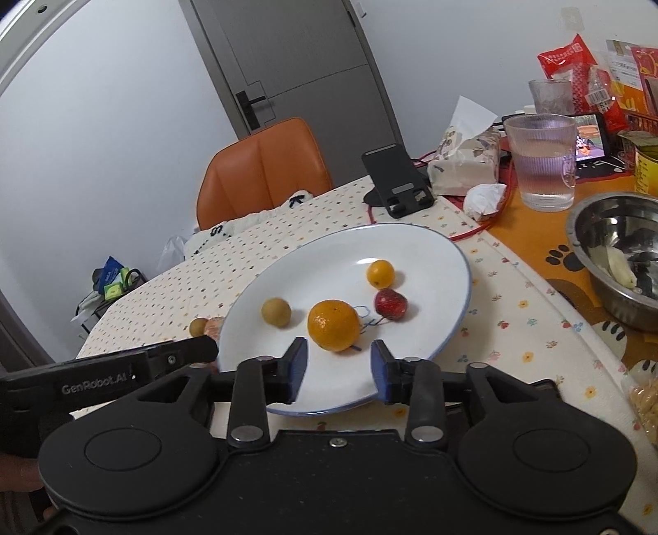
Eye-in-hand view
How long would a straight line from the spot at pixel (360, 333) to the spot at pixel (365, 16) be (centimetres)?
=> Roughly 172.4 centimetres.
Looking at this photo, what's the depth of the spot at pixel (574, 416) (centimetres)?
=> It's about 5.1 centimetres away.
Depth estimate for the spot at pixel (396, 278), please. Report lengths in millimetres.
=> Looks like 270 millimetres.
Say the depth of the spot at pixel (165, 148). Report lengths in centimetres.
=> The depth is 147.4 centimetres.
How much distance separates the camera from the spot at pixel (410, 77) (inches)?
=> Looks like 47.6 inches.
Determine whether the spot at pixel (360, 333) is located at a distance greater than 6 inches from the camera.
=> Yes.
